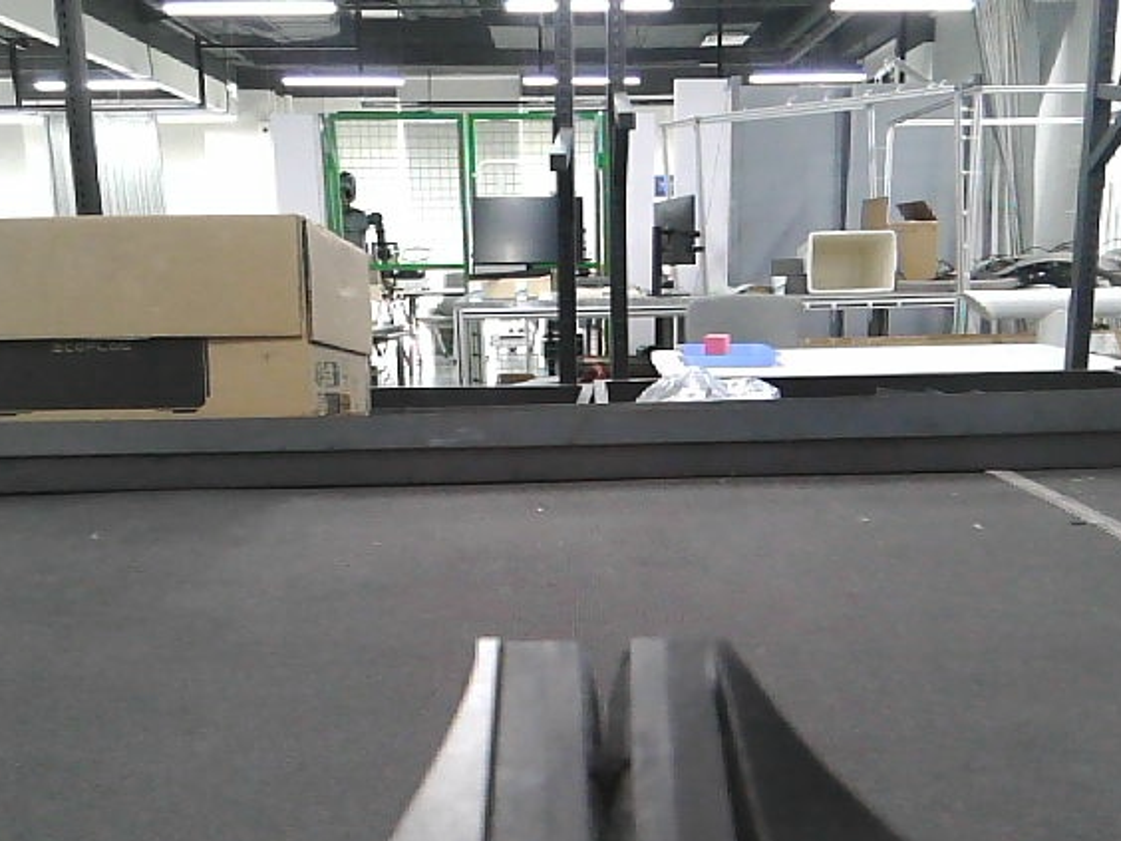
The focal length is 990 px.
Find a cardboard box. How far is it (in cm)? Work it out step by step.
Location: (102, 317)
Edge pixels: (169, 217), (169, 416)
Size in the image = 416 − 217 = 199 px
Real size ≈ 20.9 cm
Depth = focal length × real size / size in the image = 990 × 20.9 / 199 = 104.0 cm
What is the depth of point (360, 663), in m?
0.61
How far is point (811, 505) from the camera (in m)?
0.94
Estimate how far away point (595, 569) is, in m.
0.77
